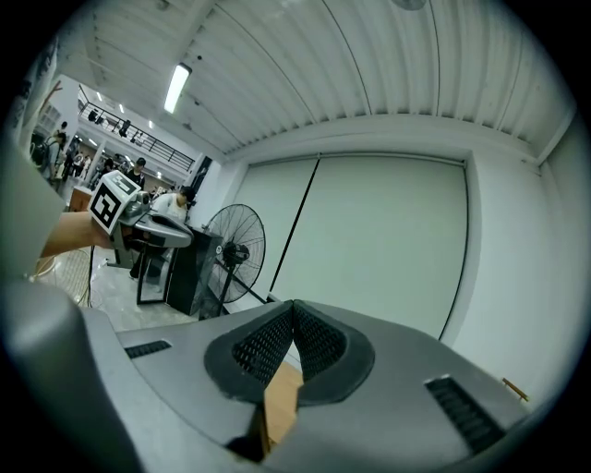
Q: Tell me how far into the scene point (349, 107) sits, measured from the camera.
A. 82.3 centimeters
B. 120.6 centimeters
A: B.
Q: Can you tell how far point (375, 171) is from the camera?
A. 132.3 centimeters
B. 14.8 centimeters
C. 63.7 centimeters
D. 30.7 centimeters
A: A.
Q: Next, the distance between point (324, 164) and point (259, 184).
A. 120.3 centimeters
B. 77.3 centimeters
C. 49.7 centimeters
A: A.
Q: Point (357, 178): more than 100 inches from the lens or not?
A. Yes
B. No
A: B.
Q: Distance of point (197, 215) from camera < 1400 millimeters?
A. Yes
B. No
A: B.
